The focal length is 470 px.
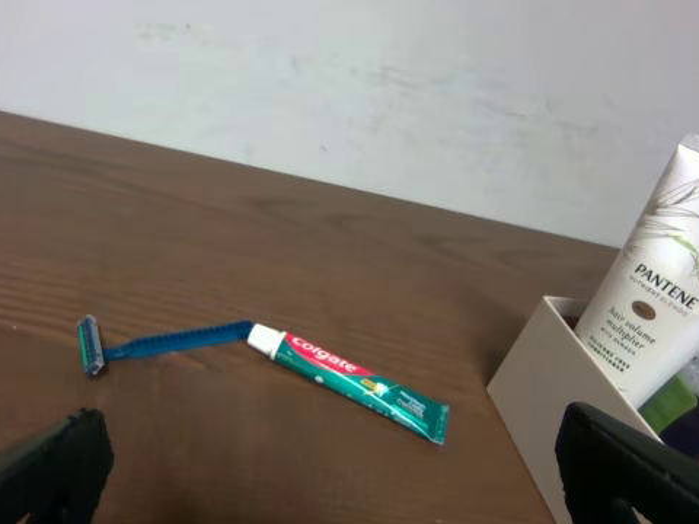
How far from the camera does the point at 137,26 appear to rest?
0.51 metres

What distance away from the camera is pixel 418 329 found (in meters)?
0.41

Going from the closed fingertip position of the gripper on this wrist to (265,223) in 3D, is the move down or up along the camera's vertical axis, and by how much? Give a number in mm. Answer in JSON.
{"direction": "up", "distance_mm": 74}

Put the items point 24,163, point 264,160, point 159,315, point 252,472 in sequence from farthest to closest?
point 264,160 > point 24,163 > point 159,315 > point 252,472

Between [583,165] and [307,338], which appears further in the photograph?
[583,165]

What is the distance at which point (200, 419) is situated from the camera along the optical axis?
278 millimetres

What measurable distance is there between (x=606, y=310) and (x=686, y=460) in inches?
9.10

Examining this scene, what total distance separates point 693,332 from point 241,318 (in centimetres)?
28.4

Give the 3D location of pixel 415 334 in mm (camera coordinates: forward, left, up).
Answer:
(405, -55, -61)

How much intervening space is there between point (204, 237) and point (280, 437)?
22.5 centimetres

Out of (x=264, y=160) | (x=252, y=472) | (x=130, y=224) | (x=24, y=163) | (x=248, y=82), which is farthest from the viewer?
(x=264, y=160)

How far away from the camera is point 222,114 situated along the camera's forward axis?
567mm

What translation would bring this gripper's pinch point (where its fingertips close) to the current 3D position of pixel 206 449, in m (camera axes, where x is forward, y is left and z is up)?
(0.168, 0.075, -0.072)

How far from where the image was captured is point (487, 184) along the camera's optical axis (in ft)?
2.07

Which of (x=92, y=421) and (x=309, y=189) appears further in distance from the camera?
(x=309, y=189)

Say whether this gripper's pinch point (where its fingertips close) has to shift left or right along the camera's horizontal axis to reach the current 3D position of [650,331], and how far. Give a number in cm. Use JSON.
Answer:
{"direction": "right", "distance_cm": 16.7}

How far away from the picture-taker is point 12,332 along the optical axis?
0.29 meters

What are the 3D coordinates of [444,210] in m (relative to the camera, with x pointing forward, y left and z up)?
(0.646, -0.127, 0.070)

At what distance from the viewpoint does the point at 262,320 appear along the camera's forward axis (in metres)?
0.37

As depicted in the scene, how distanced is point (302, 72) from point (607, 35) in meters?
0.34

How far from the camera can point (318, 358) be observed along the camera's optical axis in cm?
32.0

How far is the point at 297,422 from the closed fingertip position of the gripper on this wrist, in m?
0.21

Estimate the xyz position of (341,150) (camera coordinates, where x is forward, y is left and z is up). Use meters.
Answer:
(0.598, 0.011, 0.141)

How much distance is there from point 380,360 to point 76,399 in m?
0.21

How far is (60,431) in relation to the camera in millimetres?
77

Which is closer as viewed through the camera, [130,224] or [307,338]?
[307,338]

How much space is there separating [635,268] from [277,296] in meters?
0.26
